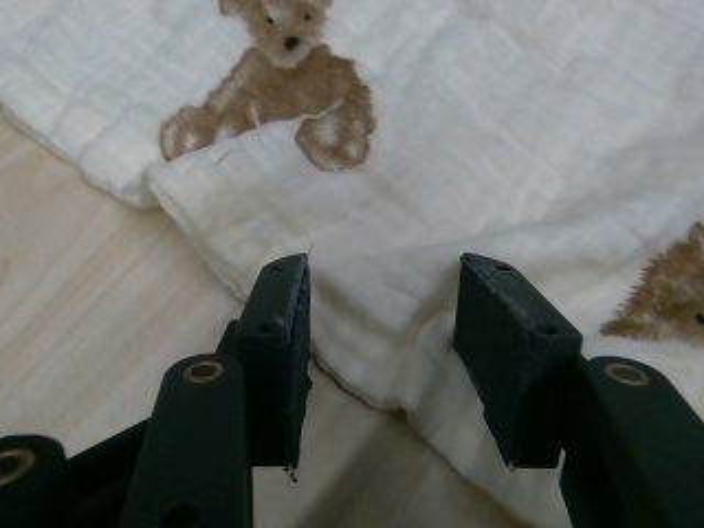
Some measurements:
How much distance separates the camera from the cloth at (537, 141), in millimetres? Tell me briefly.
The cloth at (537, 141) appears at a camera distance of 123 mm.
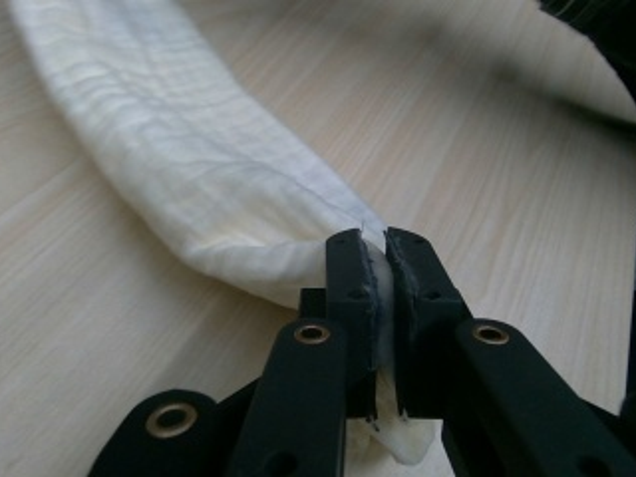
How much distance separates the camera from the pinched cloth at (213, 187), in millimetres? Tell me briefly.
The pinched cloth at (213, 187) appears at a camera distance of 160 mm.
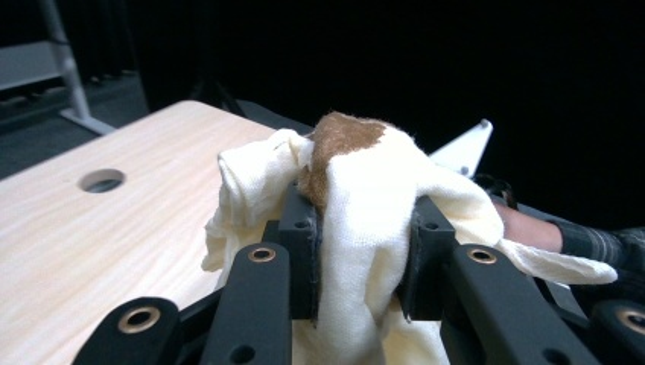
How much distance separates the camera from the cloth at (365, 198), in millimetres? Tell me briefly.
The cloth at (365, 198) appears at a camera distance of 81 mm.
